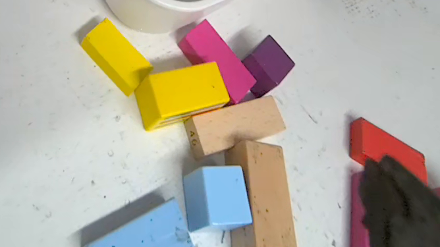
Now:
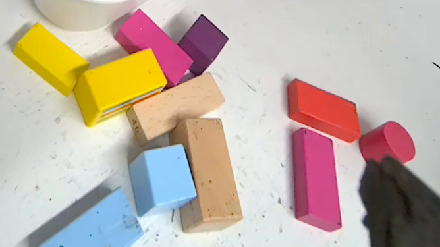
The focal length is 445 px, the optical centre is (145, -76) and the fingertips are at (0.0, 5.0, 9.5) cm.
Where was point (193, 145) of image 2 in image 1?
[252, 169]
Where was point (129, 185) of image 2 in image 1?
[183, 198]
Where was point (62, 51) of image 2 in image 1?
[127, 50]
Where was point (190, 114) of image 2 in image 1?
[249, 136]
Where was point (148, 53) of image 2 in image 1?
[212, 66]
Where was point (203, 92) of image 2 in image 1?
[264, 115]
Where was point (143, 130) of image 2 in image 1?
[200, 143]
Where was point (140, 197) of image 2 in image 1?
[193, 213]
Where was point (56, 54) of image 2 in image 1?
[121, 52]
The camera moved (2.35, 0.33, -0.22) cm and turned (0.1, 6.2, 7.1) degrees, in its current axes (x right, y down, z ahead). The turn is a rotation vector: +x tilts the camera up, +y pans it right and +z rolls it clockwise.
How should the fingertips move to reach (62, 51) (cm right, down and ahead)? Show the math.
Match in image 1: (127, 50)
Lens distortion: small
Without the rotation = (127, 50) rotated by (-0.1, -6.2, -7.1) degrees = (94, 56)
Disparity in x = 94 − 62 = 32 px
Pixels from centre = 94 − 145 = -51 px
Depth = (focal length × move right − pixels from centre × move ahead) ÷ disparity = (445 × 2.35 − (-51) × (-0.22)) ÷ 32 = (1045.75 − 11.22) ÷ 32 = 1034.53 ÷ 32 = 32.3 cm
Right of the camera ≈ -6.1 cm
Down from the camera ≈ 8.5 cm
From the fingertips = (right, down, depth) − fingertips = (-6.1, 8.5, 32.3) − (0.0, 5.0, 9.5) = (-6.1, 3.5, 22.8) cm
Is that point where the fingertips would close? no
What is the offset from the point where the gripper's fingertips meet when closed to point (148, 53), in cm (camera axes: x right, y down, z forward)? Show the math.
Match in image 1: (212, 66)
Lens distortion: small
Without the rotation = (212, 66) rotated by (-0.1, -6.2, -7.1) degrees = (180, 59)
Disparity in x = 180 − 148 = 32 px
Pixels from centre = 180 − 145 = 35 px
Depth = (focal length × move right − pixels from centre × move ahead) ÷ disparity = (445 × 2.35 − 35 × (-0.22)) ÷ 32 = (1045.75 − (-7.7)) ÷ 32 = 1053.45 ÷ 32 = 32.9 cm
Right of the camera ≈ 0.2 cm
Down from the camera ≈ 8.8 cm
From the fingertips = (right, down, depth) − fingertips = (0.2, 8.8, 32.9) − (0.0, 5.0, 9.5) = (0.2, 3.8, 23.4) cm
Is that point where the fingertips would close? no
